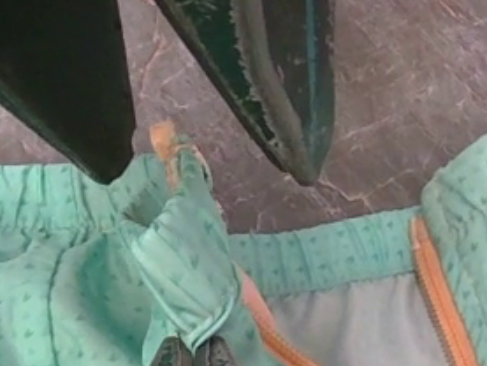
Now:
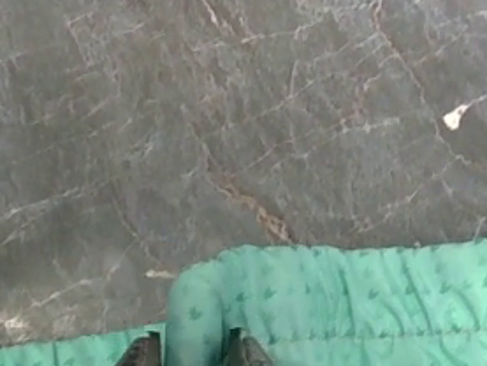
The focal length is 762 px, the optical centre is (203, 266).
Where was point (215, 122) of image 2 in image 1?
[469, 72]
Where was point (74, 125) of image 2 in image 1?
[378, 81]
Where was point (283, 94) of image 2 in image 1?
out of view
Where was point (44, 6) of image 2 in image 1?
[341, 15]
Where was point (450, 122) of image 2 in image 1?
out of view
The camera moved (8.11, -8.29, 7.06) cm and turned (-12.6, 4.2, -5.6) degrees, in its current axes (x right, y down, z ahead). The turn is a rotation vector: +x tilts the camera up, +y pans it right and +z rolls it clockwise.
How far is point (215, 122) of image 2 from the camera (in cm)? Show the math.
In image 1: (469, 72)
Lens distortion: small
Without the rotation = (469, 72) rotated by (12.6, -4.2, 5.6) degrees = (453, -86)
Shift in x = 453 - 215 = 238 px
Pixels from centre = 453 - 203 = 250 px
Depth = (focal length · move right - pixels from centre · move ahead) / shift = (762 · 8.11 - 250 · 7.06) / 238 = (6179.82 - 1765) / 238 = 4414.82 / 238 = 18.5 cm
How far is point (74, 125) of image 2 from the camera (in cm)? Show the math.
In image 1: (378, 81)
Lens distortion: small
Without the rotation = (378, 81) rotated by (12.6, -4.2, 5.6) degrees = (358, -88)
Shift in x = 358 - 74 = 284 px
Pixels from centre = 358 - 203 = 155 px
Depth = (focal length · move right - pixels from centre · move ahead) / shift = (762 · 8.11 - 155 · 7.06) / 284 = (6179.82 - 1094.3) / 284 = 5085.52 / 284 = 17.9 cm
